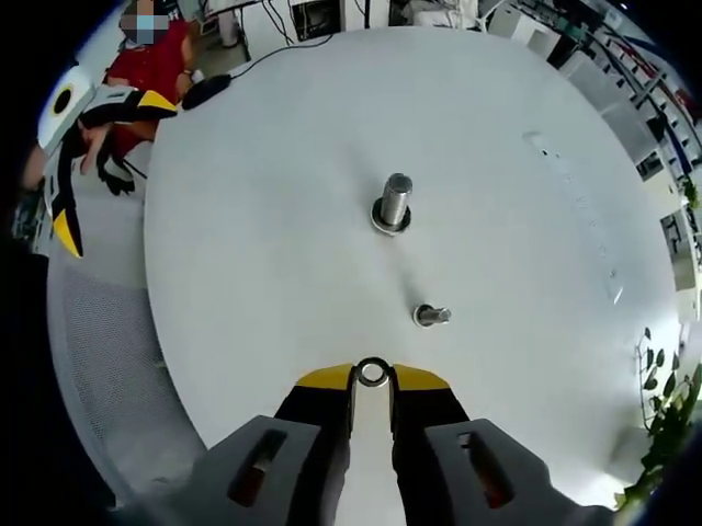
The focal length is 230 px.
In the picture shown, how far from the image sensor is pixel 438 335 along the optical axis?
0.637 ft

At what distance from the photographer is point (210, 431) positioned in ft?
0.56

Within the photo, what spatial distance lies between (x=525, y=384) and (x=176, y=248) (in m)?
0.43

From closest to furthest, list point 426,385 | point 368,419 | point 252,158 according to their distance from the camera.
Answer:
point 426,385 < point 368,419 < point 252,158

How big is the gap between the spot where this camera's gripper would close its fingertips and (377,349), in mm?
69

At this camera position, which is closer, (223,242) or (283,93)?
(223,242)

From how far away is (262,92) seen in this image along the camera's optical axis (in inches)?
10.79

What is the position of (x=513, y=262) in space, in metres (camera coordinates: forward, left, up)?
(0.208, -0.161, 0.004)

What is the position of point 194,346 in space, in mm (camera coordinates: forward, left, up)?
(193, 179, -86)

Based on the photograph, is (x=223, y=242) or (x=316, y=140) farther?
(x=316, y=140)

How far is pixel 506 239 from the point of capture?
0.21 metres

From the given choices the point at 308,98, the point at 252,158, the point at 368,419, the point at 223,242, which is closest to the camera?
the point at 368,419

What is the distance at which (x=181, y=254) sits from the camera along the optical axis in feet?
0.71

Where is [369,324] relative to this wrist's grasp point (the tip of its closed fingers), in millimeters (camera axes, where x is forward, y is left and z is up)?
(72, -3, 11)

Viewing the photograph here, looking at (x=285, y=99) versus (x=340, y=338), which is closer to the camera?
(x=340, y=338)

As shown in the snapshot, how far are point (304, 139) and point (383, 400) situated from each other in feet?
0.95

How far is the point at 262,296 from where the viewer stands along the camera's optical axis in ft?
0.67

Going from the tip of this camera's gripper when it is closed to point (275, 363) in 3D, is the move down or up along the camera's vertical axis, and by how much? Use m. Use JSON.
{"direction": "down", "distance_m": 0.027}

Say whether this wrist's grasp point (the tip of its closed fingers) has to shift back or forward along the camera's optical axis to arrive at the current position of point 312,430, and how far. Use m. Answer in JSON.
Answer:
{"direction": "back", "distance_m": 0.070}

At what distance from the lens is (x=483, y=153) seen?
238 mm

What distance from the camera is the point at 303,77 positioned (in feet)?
0.92

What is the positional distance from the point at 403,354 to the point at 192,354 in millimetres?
221

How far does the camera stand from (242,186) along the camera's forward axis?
231 millimetres

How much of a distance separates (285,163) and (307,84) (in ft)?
0.56

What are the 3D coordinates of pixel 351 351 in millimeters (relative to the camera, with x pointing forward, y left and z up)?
(193, 8, -73)

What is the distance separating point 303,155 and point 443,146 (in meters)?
0.17
